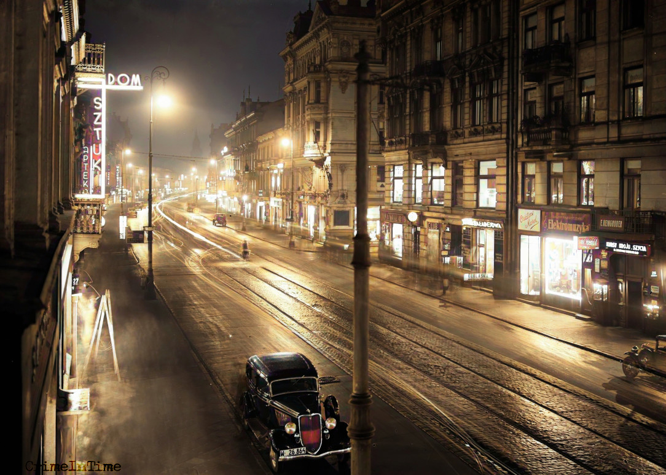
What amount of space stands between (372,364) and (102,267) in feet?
85.8

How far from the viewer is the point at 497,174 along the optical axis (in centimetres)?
3284

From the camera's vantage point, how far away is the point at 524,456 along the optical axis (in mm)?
12305

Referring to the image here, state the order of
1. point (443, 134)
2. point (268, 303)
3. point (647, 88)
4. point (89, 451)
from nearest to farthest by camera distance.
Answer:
point (89, 451) → point (647, 88) → point (268, 303) → point (443, 134)

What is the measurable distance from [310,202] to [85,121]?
45.3 meters

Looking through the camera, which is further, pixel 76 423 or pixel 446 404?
pixel 446 404

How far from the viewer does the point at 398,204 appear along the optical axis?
150 feet

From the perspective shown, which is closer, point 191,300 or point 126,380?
point 126,380

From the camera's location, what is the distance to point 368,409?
7.54 m

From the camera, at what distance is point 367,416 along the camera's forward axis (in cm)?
752

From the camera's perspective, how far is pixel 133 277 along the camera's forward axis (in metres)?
36.0

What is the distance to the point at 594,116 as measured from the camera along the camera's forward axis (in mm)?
26750

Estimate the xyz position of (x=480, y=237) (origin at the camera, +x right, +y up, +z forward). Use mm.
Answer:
(8297, 17, 35094)

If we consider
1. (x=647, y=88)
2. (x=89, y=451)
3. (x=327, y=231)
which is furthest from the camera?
(x=327, y=231)

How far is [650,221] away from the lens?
23094 millimetres

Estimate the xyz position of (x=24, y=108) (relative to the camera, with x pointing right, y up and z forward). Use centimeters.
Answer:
(-447, 187, 905)

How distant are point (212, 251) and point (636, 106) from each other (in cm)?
3433

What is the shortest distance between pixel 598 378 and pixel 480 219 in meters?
17.2

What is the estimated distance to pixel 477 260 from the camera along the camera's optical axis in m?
35.4

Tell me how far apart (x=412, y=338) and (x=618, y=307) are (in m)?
8.83

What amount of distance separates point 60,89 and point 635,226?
20.2 meters

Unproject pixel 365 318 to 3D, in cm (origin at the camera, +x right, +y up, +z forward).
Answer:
(39, -96, 743)
